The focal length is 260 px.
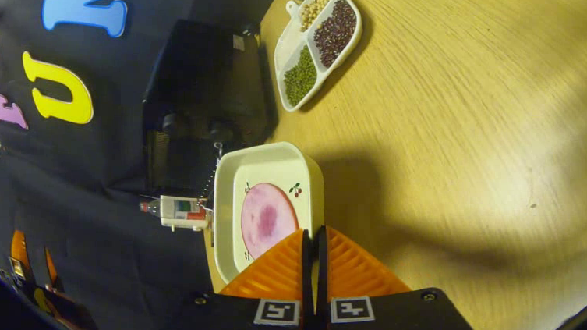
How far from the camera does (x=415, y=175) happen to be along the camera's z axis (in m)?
0.160

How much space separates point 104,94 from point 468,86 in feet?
2.773

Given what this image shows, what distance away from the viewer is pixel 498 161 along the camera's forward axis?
10.6 cm

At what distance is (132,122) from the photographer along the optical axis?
70.8 centimetres

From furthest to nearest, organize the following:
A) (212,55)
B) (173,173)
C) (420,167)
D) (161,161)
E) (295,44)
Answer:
(173,173) → (161,161) → (212,55) → (295,44) → (420,167)

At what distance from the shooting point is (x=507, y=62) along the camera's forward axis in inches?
3.61

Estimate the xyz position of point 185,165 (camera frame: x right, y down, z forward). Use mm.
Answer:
(-205, 6, 446)

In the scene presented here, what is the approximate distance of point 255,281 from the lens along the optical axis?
96mm

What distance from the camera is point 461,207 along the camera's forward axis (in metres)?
0.127

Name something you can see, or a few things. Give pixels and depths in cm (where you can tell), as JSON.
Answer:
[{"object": "black electric oven", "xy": [203, 91], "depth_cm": 31.1}, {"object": "white divided tray", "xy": [320, 46], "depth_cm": 25.1}, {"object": "white square plate", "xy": [239, 178]}, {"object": "table", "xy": [495, 99], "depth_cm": 10.4}]

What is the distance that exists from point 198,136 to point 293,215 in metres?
0.237

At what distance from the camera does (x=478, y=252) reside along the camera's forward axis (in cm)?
11.2

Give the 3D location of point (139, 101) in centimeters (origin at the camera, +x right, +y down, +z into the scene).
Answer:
(-47.9, -20.0, 63.4)

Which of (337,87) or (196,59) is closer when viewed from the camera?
(337,87)

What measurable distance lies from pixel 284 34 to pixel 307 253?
0.334m

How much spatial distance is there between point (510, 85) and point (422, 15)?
0.098m

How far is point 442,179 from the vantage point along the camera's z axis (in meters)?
0.141
